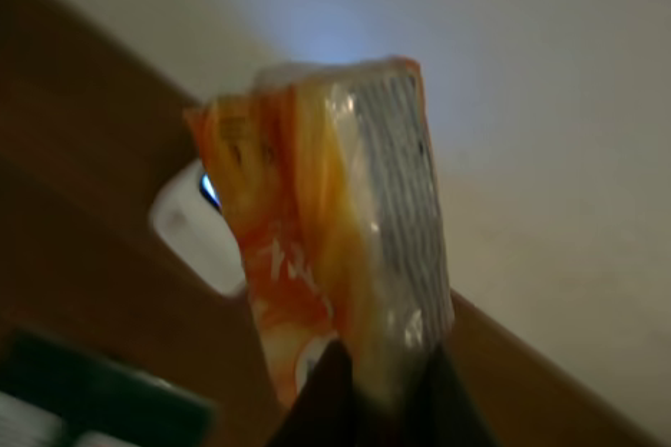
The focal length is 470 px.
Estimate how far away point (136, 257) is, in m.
0.37
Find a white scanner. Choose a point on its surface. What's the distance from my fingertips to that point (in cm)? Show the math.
Where the fingertips would meet: pixel (377, 366), depth: about 9.5 cm
White scanner: pixel (194, 231), depth: about 40.5 cm
Ahead = object depth - fingertip depth = 40.5 - 9.5 = 31.0 cm
Right of the fingertips: about -16.1 cm
Down from the fingertips: about -0.4 cm
Straight-line distance = sqrt(ahead^2 + right^2 + down^2) = sqrt(31.0^2 + (-16.1)^2 + (-0.4)^2) = 34.9 cm
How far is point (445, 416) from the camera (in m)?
0.06
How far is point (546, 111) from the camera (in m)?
0.41
